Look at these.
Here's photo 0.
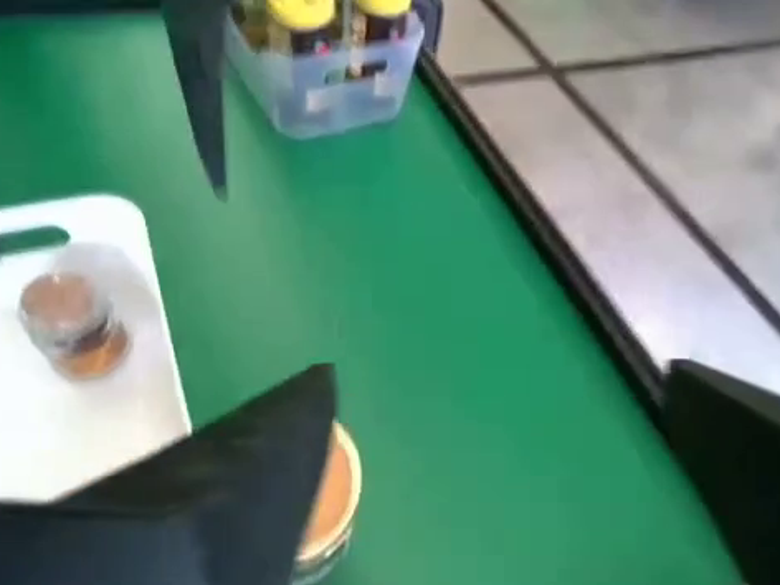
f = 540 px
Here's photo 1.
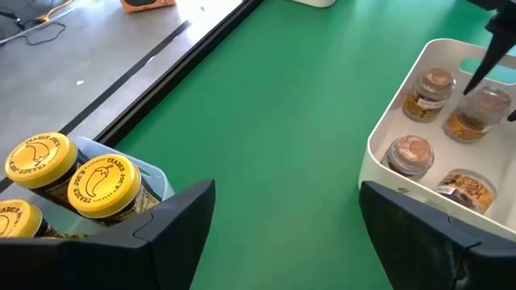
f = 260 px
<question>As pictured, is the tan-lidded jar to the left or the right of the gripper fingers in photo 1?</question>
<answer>Right</answer>
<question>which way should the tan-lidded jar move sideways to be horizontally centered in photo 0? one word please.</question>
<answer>Right</answer>
